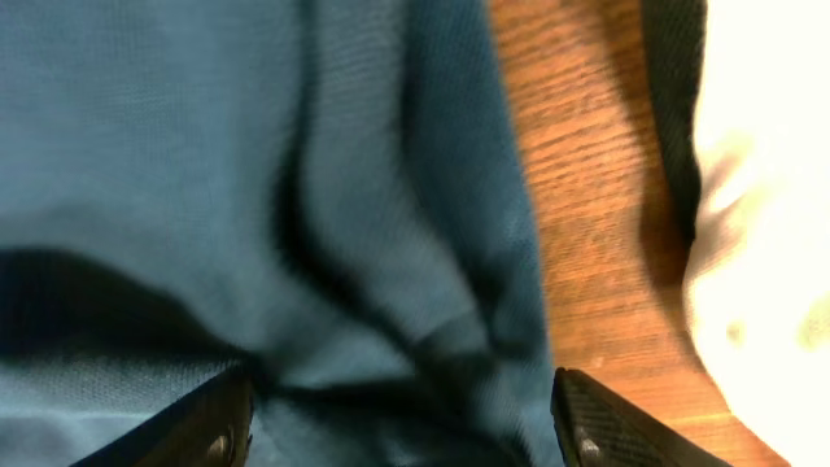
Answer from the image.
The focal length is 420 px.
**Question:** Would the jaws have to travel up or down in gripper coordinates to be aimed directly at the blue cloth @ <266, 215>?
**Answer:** up

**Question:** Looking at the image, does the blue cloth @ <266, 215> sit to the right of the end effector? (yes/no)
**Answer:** no

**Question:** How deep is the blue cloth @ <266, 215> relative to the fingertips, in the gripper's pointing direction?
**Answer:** approx. 0.006 m

